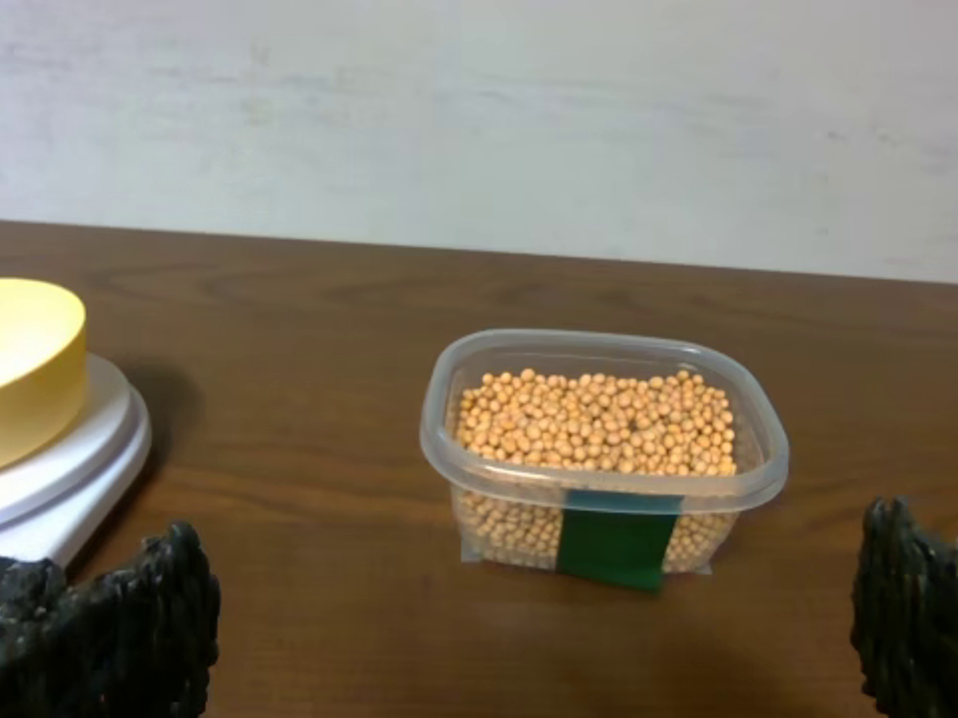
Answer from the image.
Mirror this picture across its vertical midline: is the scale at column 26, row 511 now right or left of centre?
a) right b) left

a

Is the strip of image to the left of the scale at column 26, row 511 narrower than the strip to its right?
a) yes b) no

a

